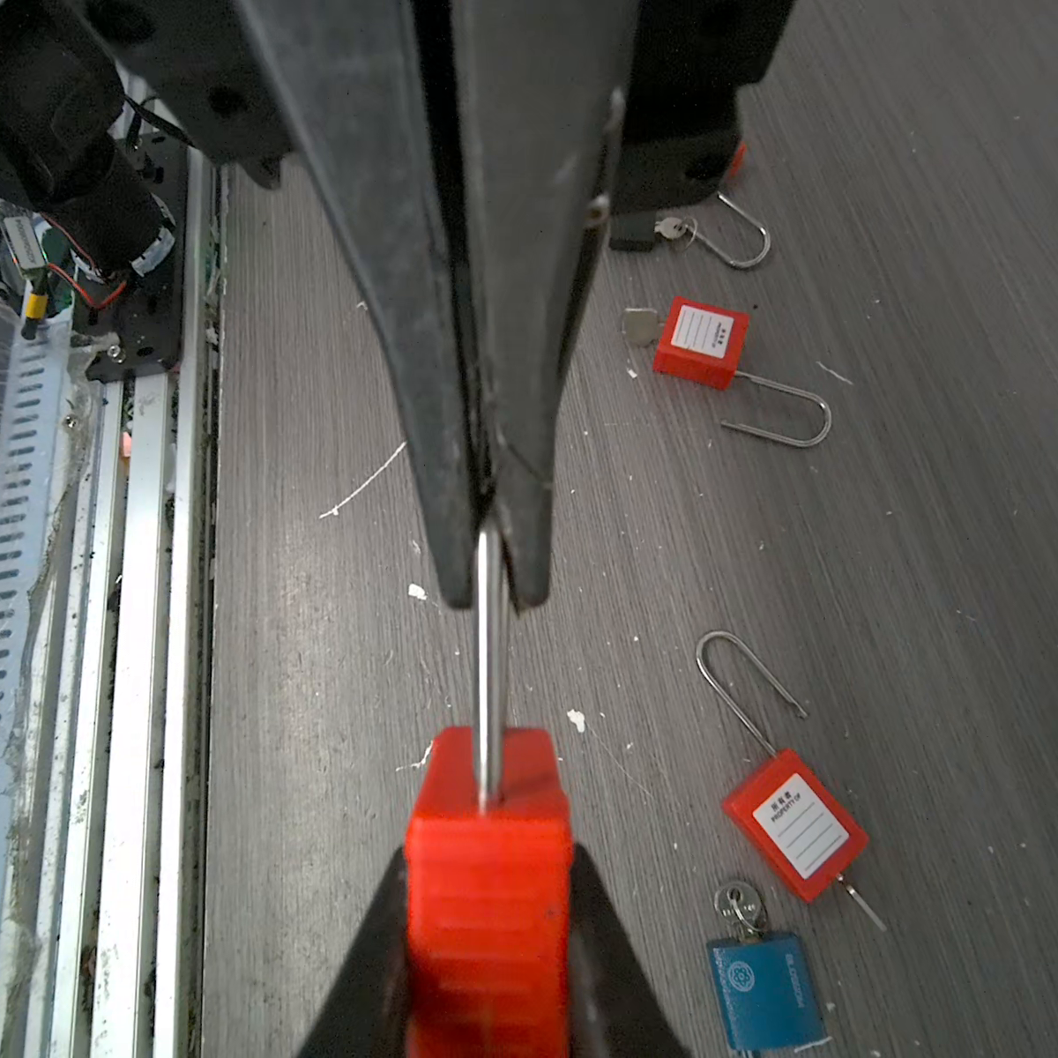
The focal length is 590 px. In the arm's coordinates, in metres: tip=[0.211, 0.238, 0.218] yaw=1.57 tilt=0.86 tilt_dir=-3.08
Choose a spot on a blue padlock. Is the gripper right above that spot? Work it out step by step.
Blue padlock: pixel (765, 999)
Spot straight below the gripper: (481, 872)
Gap right in the picture ~ 0.102 m
Gap up in the picture ~ -0.063 m
Picture right, in the arm's axes = (cos(yaw), sin(yaw)) = (cos(1.57), sin(1.57)) = (0.001, 1.000)
Picture up, in the arm's axes = (-sin(yaw), cos(yaw)) = (-1.000, 0.001)
Move = gap right * picture right + gap up * picture up = 0.102 * (0.001, 1.000) + (-0.063) * (-1.000, 0.001) = (0.063, 0.102) m
New position = tip + move = (0.211, 0.238) + (0.063, 0.102) = (0.274, 0.340) m
Distance to move = sqrt(0.063**2 + 0.102**2) = 0.120 m
Lined up (within 0.02 m)? 0.120 >= 0.02, so no
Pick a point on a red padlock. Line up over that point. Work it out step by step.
Red padlock: pixel (793, 838)
Spot straight below the gripper: (481, 872)
Gap right in the picture ~ 0.121 m
Gap up in the picture ~ -0.007 m (as if seen from straight overhead; perspective puts the point's pixel above the landing spot)
Picture right, in the arm's axes = (cos(yaw), sin(yaw)) = (cos(1.57), sin(1.57)) = (0.001, 1.000)
Picture up, in the arm's axes = (-sin(yaw), cos(yaw)) = (-1.000, 0.001)
Move = gap right * picture right + gap up * picture up = 0.121 * (0.001, 1.000) + (-0.007) * (-1.000, 0.001) = (0.007, 0.121) m
New position = tip + move = (0.211, 0.238) + (0.007, 0.121) = (0.218, 0.359) m
Distance to move = sqrt(0.007**2 + 0.121**2) = 0.121 m
Lined up before moving (within 0.02 m)? 0.121 >= 0.02, so no
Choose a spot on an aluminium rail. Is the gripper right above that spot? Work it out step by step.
Aluminium rail: pixel (139, 642)
Spot straight below the gripper: (481, 872)
Gap right in the picture ~ -0.206 m
Gap up in the picture ~ 0.088 m
Picture right, in the arm's axes = (cos(yaw), sin(yaw)) = (cos(1.57), sin(1.57)) = (0.001, 1.000)
Picture up, in the arm's axes = (-sin(yaw), cos(yaw)) = (-1.000, 0.001)
Move = gap right * picture right + gap up * picture up = -0.206 * (0.001, 1.000) + 0.088 * (-1.000, 0.001) = (-0.088, -0.206) m
New position = tip + move = (0.211, 0.238) + (-0.088, -0.206) = (0.123, 0.032) m
Distance to move = sqrt((-0.088)**2 + (-0.206)**2) = 0.224 m
Lined up (within 0.02 m)? 0.224 >= 0.02, so no
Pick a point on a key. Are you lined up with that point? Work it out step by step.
Key: pixel (739, 906)
Spot straight below the gripper: (481, 872)
Gap right in the picture ~ 0.099 m
Gap up in the picture ~ -0.033 m
Picture right, in the arm's axes = (cos(yaw), sin(yaw)) = (cos(1.57), sin(1.57)) = (0.001, 1.000)
Picture up, in the arm's axes = (-sin(yaw), cos(yaw)) = (-1.000, 0.001)
Move = gap right * picture right + gap up * picture up = 0.099 * (0.001, 1.000) + (-0.033) * (-1.000, 0.001) = (0.033, 0.099) m
New position = tip + move = (0.211, 0.238) + (0.033, 0.099) = (0.244, 0.337) m
Distance to move = sqrt(0.033**2 + 0.099**2) = 0.104 m
Lined up (within 0.02 m)? 0.104 >= 0.02, so no
